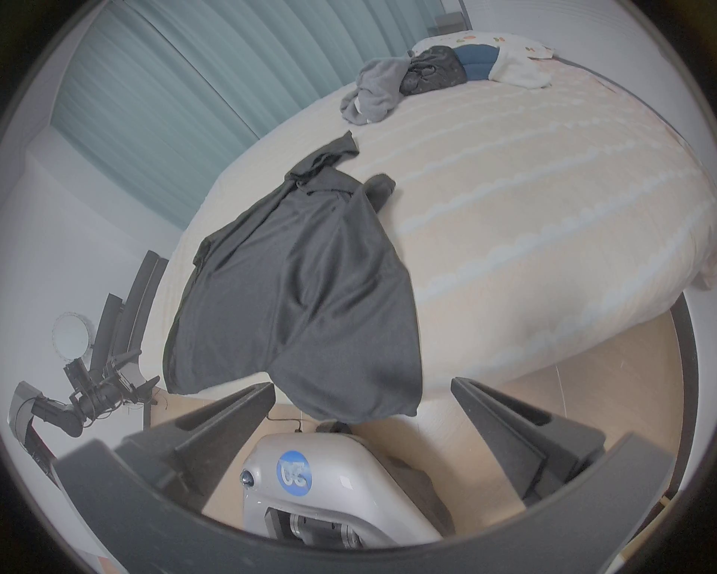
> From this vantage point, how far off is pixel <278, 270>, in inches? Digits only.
10.2
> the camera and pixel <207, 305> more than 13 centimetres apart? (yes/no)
Yes.
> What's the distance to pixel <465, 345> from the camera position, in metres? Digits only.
0.130
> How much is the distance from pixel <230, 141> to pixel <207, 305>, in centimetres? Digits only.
173.5
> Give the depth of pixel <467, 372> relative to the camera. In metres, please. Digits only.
0.129
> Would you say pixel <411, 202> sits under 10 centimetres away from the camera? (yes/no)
No.
